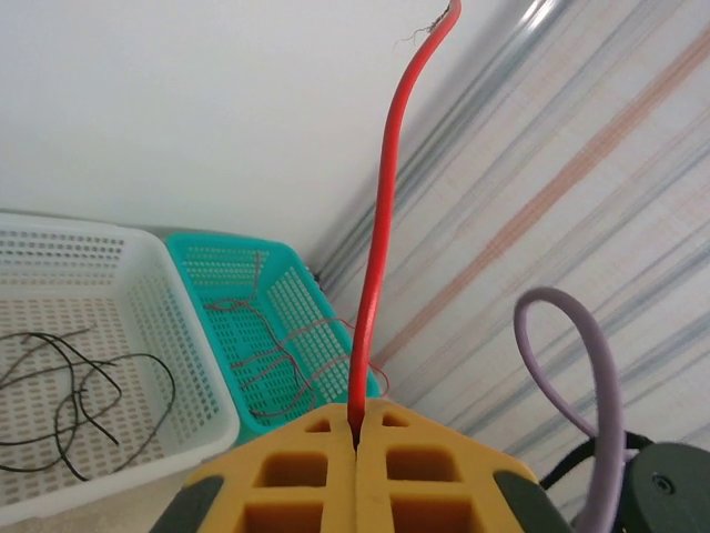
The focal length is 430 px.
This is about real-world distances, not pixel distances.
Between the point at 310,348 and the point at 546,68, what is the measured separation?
0.657 meters

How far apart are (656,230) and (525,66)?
0.372 meters

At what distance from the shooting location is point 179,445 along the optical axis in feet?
1.739

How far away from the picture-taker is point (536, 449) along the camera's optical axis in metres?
0.753

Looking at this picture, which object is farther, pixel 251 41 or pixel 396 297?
pixel 396 297

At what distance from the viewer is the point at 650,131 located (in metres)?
0.667

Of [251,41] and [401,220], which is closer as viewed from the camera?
[251,41]

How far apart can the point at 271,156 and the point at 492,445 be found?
2.202ft

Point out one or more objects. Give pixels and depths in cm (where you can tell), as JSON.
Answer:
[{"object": "white basket", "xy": [194, 355], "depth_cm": 55.2}, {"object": "red cable", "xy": [383, 222]}]

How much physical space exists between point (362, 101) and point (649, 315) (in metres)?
0.594

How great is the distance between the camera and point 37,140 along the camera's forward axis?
0.552 m

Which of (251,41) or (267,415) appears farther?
(267,415)

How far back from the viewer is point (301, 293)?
810 mm

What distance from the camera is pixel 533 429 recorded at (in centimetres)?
75.9

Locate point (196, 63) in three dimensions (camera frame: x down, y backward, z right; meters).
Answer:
(-0.271, -0.583, -0.209)

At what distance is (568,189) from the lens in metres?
0.740

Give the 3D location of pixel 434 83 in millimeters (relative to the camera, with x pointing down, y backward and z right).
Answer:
(-357, -857, 167)

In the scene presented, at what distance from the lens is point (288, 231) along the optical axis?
0.980 meters
